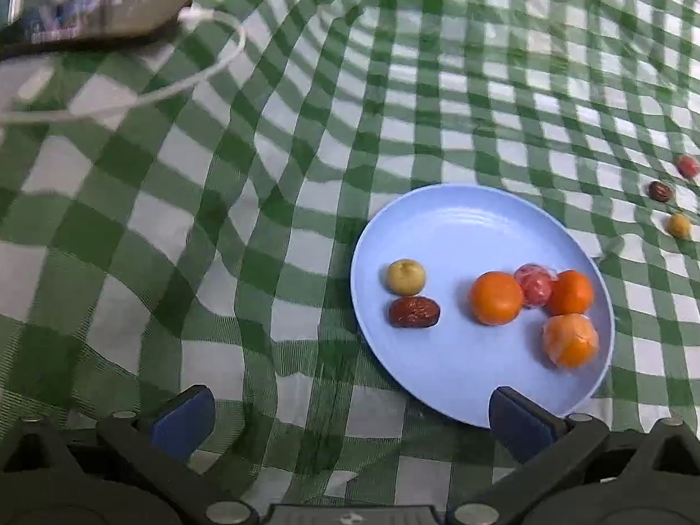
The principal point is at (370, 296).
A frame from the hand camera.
### With axes x right, y down, z forward, give the vector in centimeters that goes from the camera to the red date.
3.9, 1.6, 27.1

